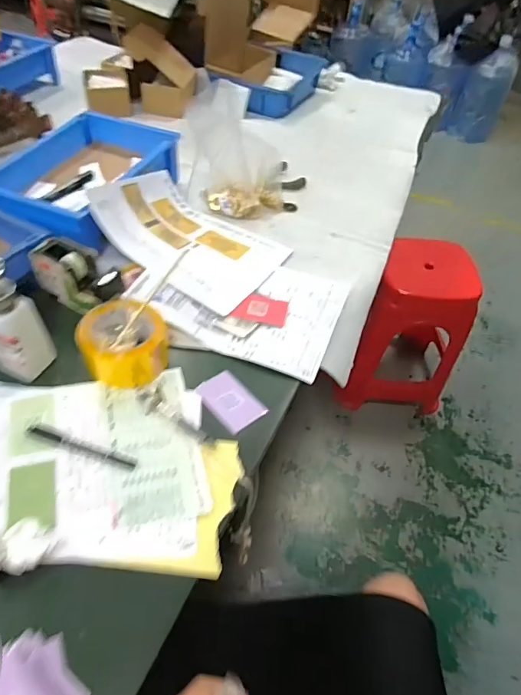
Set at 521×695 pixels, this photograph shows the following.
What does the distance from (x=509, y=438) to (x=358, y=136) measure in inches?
38.83

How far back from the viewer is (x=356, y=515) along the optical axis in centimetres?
121.5

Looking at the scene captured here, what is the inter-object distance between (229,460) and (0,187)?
608mm

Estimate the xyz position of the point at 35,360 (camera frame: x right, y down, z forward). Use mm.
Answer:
(-287, 19, 534)

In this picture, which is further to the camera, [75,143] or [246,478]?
[75,143]

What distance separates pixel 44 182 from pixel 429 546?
1.239m

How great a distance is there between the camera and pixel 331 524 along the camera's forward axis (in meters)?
1.189

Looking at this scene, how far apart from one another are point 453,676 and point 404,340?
103.4 centimetres

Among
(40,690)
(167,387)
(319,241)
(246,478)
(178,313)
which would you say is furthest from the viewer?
(319,241)

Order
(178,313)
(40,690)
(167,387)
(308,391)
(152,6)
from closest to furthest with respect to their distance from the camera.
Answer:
(40,690), (167,387), (178,313), (152,6), (308,391)

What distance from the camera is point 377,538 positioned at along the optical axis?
1169mm

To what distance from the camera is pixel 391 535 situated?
1.176m

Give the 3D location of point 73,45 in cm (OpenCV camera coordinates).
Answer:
(-46.7, -73.3, 114.8)

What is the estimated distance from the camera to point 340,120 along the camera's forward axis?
113.3cm

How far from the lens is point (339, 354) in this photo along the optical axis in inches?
25.11

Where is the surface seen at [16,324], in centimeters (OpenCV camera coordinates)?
(-28.7, -2.4, 49.6)

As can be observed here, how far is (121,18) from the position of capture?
0.996 meters

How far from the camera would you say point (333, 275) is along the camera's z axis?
725 mm

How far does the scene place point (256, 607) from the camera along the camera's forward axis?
598mm

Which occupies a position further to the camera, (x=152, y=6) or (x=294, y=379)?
(x=152, y=6)

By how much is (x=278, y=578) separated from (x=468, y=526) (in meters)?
0.556

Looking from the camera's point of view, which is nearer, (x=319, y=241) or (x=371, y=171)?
(x=319, y=241)

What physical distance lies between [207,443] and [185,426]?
0.037m
